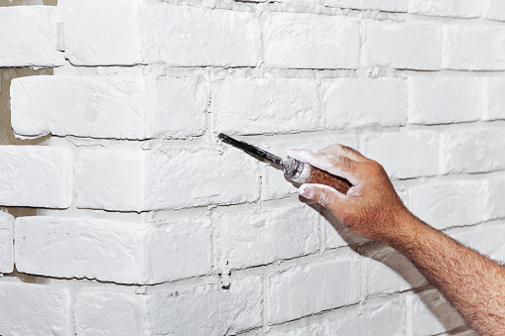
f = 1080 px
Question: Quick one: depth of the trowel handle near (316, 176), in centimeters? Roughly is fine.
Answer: The depth is 136 cm.

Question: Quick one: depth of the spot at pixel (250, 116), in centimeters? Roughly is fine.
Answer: The depth is 136 cm.

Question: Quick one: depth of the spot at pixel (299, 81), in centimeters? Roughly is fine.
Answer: The depth is 141 cm.

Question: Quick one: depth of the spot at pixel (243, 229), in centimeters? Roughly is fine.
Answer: The depth is 136 cm.

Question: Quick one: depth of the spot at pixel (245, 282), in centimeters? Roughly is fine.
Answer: The depth is 137 cm.

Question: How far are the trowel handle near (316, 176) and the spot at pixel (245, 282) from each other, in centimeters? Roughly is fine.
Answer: roughly 16 cm

